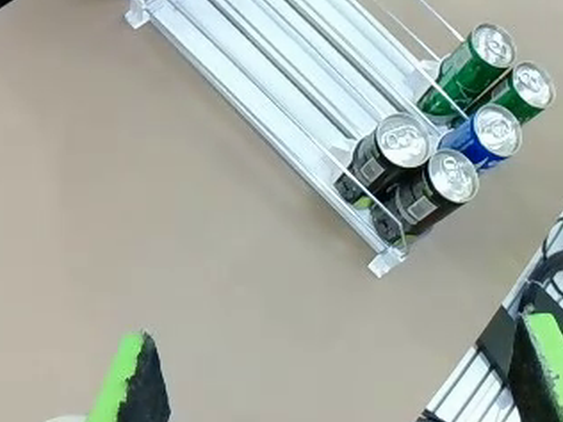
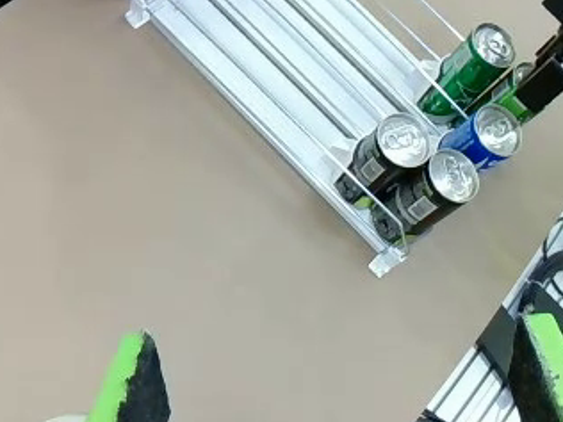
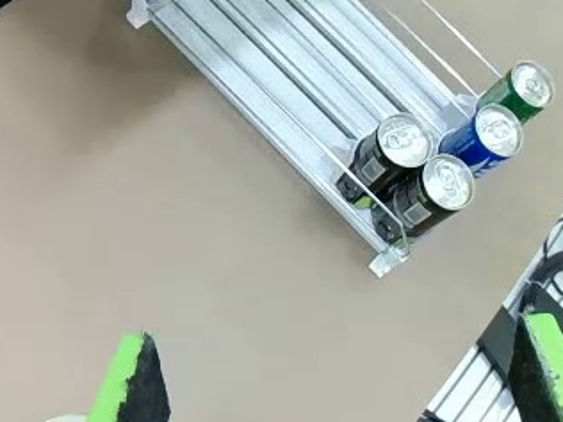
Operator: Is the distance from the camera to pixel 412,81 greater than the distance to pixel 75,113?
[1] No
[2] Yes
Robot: 2
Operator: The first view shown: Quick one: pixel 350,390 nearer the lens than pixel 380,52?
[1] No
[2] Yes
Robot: 2
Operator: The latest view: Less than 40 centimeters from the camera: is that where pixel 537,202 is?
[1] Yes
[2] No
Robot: 2
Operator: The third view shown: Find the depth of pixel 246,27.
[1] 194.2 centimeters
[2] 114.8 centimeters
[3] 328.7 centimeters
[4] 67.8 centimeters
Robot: 4
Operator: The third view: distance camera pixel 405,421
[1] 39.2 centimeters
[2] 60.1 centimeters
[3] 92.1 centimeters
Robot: 2
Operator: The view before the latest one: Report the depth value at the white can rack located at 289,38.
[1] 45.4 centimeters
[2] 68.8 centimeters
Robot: 2
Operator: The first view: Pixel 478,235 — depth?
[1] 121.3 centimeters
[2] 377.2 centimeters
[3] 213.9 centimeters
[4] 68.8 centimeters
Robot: 4
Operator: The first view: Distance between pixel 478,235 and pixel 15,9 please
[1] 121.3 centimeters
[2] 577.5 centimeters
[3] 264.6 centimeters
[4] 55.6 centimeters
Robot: 4
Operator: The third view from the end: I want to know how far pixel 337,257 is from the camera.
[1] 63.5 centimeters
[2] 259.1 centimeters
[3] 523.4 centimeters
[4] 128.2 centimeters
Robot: 1
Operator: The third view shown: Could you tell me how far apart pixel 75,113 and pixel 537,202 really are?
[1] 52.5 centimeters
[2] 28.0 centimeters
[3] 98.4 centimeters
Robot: 1
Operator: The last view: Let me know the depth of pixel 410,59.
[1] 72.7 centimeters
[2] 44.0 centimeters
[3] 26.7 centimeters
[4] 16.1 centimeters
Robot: 1
